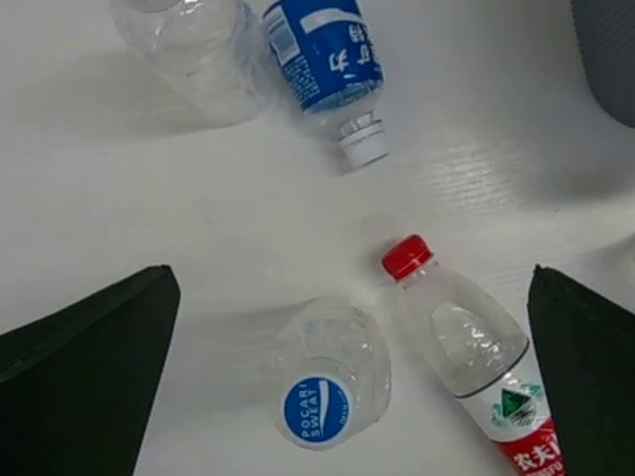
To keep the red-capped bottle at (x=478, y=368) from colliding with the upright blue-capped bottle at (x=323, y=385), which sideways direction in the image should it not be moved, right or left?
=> left
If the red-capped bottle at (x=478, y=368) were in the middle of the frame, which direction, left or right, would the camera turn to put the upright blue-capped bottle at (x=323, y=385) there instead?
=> left
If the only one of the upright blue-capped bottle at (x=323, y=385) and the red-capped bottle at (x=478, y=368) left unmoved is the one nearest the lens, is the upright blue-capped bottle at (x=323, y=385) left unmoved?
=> yes
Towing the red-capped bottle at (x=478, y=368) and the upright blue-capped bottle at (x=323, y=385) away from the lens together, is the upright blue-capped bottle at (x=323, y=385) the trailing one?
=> yes
